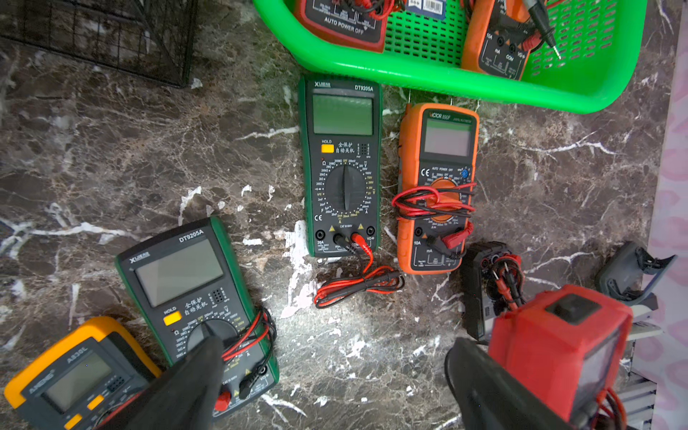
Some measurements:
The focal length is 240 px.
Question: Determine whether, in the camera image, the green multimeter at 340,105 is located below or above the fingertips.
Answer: Above

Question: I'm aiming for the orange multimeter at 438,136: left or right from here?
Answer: right

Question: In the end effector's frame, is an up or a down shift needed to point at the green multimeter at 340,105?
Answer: up

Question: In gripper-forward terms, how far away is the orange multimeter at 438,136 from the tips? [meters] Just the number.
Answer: 0.198

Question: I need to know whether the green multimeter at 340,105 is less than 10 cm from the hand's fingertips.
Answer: No

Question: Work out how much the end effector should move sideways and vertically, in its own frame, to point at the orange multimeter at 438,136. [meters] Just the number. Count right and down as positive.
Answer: 0.107, -0.042

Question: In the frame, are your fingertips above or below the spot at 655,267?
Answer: Below

